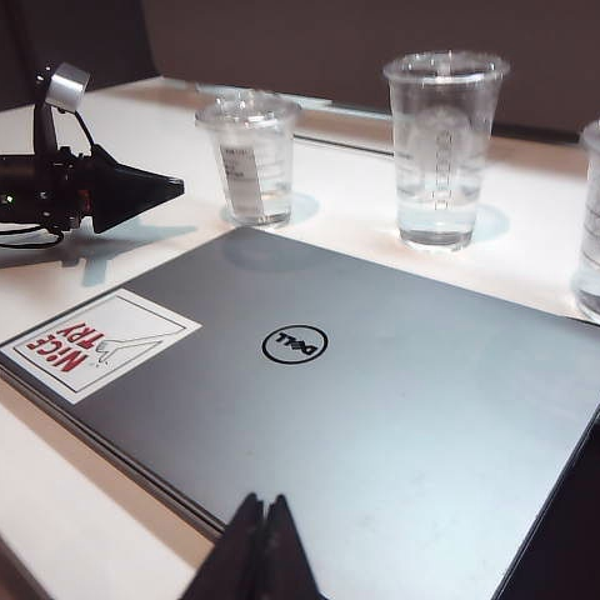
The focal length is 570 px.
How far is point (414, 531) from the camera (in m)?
0.230
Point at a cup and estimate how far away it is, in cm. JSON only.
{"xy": [444, 93], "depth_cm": 40.8}
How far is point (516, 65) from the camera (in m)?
0.693
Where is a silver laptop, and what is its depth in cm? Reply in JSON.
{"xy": [416, 411], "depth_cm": 28.7}
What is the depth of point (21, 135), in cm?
89.2
